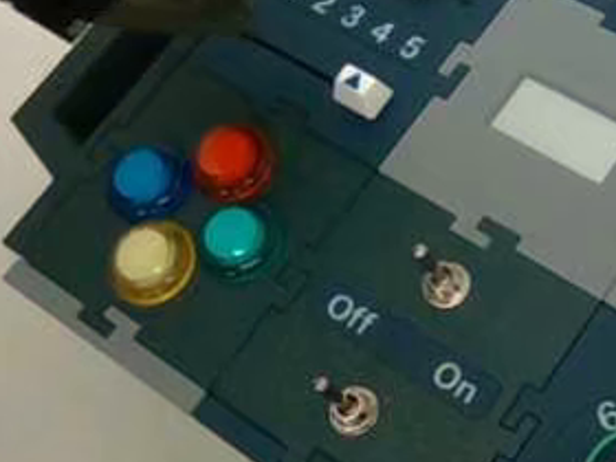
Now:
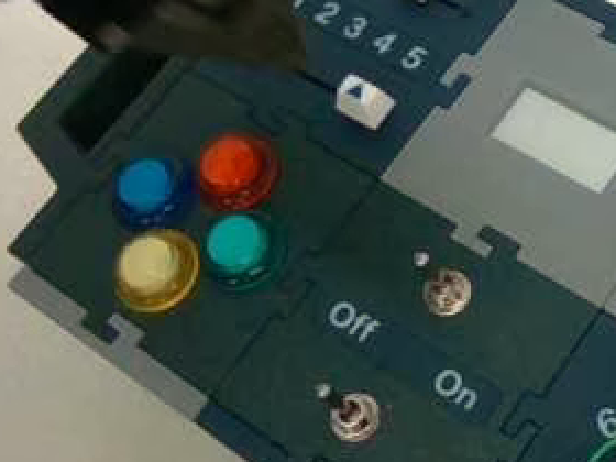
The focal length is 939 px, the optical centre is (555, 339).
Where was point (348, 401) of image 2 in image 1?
[346, 394]
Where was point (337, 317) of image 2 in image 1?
[335, 310]
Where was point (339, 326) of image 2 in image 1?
[337, 319]
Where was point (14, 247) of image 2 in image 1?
[9, 239]
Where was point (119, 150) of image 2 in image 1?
[115, 141]
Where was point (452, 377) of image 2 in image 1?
[451, 370]
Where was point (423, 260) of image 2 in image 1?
[421, 252]
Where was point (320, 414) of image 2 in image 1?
[318, 408]
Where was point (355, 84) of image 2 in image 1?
[352, 74]
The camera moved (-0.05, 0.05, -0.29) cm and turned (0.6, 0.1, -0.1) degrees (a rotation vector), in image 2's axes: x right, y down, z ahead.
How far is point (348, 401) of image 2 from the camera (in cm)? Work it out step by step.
Same point in image 1: (346, 394)
Lens distortion: small
Without the rotation = (346, 394) rotated by (-0.6, -0.1, 0.1) degrees = (344, 404)
Parallax in x = 344 - 348 = -4 px, too small to triangulate
Depth by eye ≈ 32.0 cm
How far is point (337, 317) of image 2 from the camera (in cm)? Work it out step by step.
Same point in image 1: (335, 310)
Lens distortion: small
Without the rotation = (335, 310) rotated by (-0.6, -0.1, 0.1) degrees = (333, 319)
Parallax in x = 333 - 337 = -4 px, too small to triangulate
Depth by eye ≈ 33.1 cm
